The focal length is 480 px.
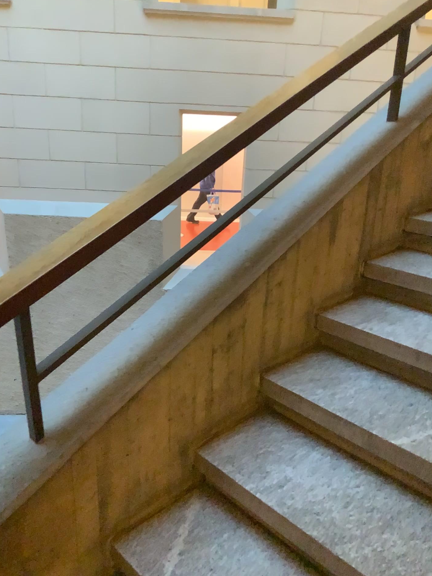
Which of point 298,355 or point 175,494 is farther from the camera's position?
point 298,355

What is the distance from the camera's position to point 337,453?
1.56 metres

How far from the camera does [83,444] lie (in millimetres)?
1257

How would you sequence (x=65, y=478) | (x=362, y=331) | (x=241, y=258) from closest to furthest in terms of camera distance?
(x=65, y=478) < (x=241, y=258) < (x=362, y=331)

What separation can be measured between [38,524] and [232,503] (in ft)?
1.90

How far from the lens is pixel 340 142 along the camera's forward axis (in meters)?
2.14

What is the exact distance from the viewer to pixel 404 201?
85.7 inches

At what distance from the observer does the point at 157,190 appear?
1313 millimetres

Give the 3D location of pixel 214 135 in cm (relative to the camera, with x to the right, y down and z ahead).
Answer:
(-1, -47, 150)

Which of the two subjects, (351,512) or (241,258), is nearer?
(351,512)

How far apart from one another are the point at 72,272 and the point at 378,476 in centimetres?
108

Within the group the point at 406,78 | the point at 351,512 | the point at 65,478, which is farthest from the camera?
the point at 406,78

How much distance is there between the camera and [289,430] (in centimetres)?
167

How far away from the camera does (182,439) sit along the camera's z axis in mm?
1536

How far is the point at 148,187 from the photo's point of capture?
1306mm

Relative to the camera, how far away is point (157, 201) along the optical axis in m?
1.30

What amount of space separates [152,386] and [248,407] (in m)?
0.49

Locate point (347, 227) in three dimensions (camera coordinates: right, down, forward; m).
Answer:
(0.52, -0.24, 1.92)

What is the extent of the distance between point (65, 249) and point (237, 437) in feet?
2.81

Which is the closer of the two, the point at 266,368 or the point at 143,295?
the point at 143,295

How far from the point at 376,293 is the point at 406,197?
1.58 ft

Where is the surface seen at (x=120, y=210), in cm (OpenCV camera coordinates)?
(-25, -20, 125)

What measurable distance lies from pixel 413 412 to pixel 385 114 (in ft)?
4.53
